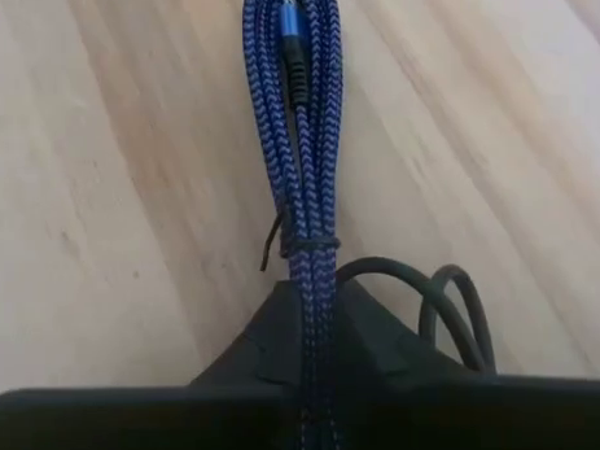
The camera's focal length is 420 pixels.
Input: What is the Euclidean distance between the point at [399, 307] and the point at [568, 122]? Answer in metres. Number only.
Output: 0.069
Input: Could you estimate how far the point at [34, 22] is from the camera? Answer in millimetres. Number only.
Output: 125
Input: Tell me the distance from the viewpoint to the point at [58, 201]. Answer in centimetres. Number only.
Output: 11.4
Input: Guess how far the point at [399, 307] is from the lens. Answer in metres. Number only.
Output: 0.111
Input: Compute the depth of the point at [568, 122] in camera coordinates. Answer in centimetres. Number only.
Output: 12.0
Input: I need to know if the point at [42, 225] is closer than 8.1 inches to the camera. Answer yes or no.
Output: yes
